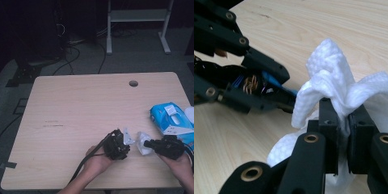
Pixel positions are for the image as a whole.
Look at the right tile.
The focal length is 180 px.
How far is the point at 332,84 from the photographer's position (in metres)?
0.089

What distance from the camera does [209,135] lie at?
0.767ft

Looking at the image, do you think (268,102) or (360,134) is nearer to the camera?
(360,134)

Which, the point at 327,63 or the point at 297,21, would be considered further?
the point at 297,21

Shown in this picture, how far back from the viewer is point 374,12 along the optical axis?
26.6 cm

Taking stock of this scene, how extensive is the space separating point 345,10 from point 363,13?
0.135 feet

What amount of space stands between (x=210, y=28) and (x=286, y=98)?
7.9 centimetres

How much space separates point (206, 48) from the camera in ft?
0.570

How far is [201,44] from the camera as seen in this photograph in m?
0.171

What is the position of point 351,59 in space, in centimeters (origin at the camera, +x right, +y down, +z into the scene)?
(7.7, -4.8, 21.8)

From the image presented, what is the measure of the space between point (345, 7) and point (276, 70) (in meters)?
0.237

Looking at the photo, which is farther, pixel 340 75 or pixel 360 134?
pixel 340 75

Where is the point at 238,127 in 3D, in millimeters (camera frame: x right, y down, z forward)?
(-60, 36, 223)

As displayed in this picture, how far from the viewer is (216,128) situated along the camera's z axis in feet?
0.775

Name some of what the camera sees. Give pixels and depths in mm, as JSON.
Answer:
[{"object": "crumpled white wipe", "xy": [344, 92], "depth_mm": 90}]

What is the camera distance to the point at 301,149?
0.063 metres

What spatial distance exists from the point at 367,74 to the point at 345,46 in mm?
65

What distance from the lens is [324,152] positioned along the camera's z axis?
6.0 centimetres
